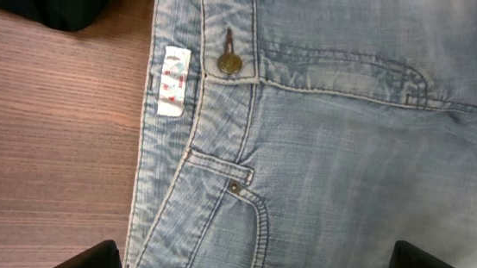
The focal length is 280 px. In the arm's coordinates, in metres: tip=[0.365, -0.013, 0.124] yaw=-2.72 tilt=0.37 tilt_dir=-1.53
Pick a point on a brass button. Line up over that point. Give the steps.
Brass button: pixel (231, 63)
Spot straight below the gripper: (232, 180)
Error right in the image ≈ -0.002 m
Error up in the image ≈ 0.089 m
Image right, in the arm's axes = (cos(yaw), sin(yaw)) = (cos(-2.72), sin(-2.72)) = (-0.912, -0.409)
Image up, in the arm's axes = (-sin(yaw), cos(yaw)) = (0.409, -0.912)
Move = error right × image right + error up × image up = -0.002 × (-0.912, -0.409) + 0.089 × (0.409, -0.912) = (0.038, -0.080) m
Goal = tip + move = (0.365, -0.013) + (0.038, -0.080) = (0.403, -0.093) m
Length of the move = √(0.038² + (-0.080)²) = 0.089 m
Already lined up (within 0.02 m)? 0.089 ≥ 0.02, so no
